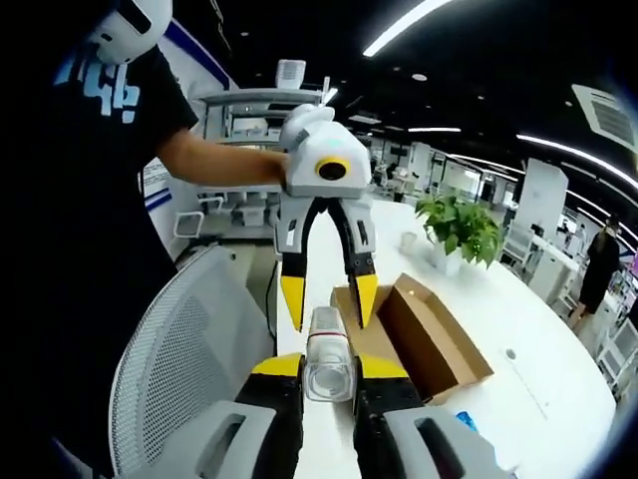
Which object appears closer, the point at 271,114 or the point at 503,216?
the point at 271,114

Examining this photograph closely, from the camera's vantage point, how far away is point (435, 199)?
740 mm

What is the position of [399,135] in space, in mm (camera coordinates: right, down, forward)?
(2204, -3753, 5518)

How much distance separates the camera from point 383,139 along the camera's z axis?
570.7 centimetres

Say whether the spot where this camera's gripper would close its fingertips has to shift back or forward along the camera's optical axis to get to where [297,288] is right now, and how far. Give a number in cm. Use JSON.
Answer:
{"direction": "forward", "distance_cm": 5.3}

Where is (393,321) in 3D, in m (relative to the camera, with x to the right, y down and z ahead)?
(0.153, 0.155, 0.464)

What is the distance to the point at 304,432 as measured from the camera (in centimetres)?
24.5

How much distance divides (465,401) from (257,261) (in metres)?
2.257

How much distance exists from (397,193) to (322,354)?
576.3 centimetres

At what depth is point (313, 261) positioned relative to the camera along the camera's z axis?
72.5 centimetres

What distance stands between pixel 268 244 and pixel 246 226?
403 millimetres

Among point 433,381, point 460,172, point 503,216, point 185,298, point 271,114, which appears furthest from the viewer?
point 460,172

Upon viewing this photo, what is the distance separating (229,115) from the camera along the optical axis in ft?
8.601

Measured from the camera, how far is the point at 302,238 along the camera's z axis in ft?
0.637

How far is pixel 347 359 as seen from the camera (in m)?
0.104

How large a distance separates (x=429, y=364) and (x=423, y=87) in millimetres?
4077

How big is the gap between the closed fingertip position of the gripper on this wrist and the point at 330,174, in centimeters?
13.1

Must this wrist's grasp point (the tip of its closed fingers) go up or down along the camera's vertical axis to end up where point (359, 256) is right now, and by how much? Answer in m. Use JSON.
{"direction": "up", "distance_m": 0.055}

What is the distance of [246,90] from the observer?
5.225ft

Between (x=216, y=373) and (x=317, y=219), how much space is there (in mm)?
984

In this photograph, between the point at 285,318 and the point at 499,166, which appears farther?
the point at 499,166

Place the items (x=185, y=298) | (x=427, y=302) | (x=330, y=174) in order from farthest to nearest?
(x=427, y=302) > (x=185, y=298) > (x=330, y=174)

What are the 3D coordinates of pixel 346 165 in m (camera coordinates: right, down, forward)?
(0.015, -0.074, 0.159)

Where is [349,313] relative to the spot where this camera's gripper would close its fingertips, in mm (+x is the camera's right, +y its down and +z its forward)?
(39, 81, 357)

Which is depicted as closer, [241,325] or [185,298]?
[185,298]

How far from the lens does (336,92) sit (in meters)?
3.420

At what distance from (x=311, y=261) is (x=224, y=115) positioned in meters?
3.200
